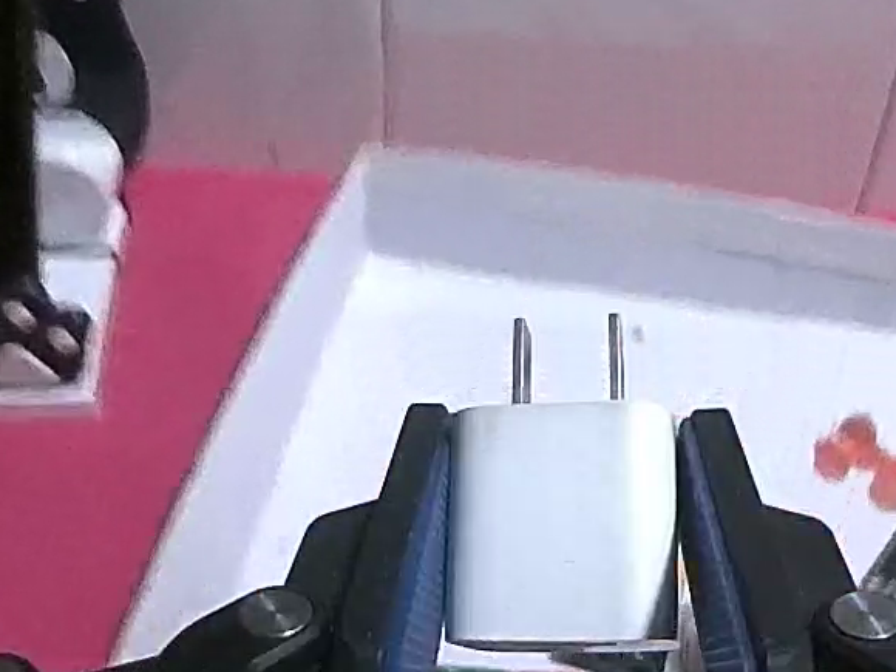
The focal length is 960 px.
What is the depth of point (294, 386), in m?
0.264
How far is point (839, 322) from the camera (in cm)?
32.7
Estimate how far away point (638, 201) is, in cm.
31.4
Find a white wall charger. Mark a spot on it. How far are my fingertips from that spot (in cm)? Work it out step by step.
Where the fingertips would meet: at (560, 462), depth ≈ 13.1 cm
White wall charger: at (561, 529), depth ≈ 10.2 cm
Ahead = object depth − fingertip depth = 10.2 − 13.1 = -2.9 cm
Right of the fingertips ≈ 0.0 cm
Down from the fingertips ≈ 0.0 cm
Straight-line distance = √(ahead² + right² + down²) = √((-2.9)² + 0.0² + 0.0²) = 2.9 cm
